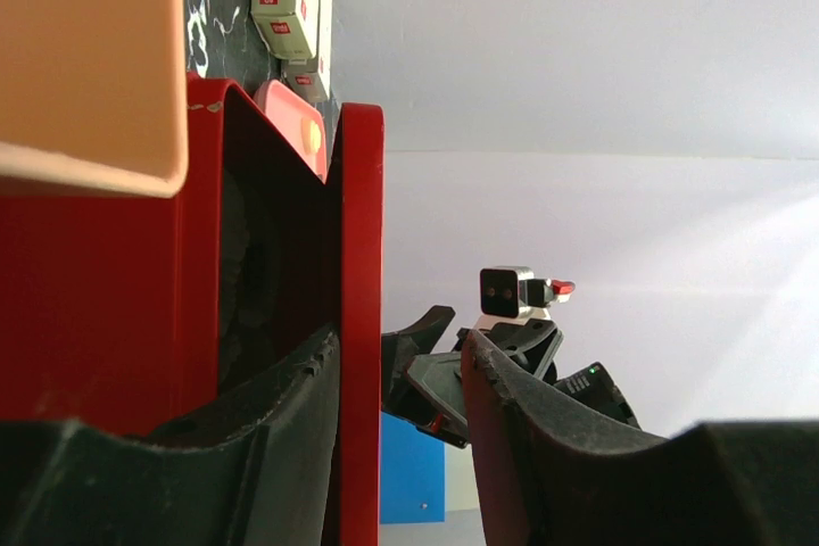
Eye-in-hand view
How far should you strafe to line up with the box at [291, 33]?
Left 85 mm

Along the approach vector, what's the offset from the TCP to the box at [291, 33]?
290 mm

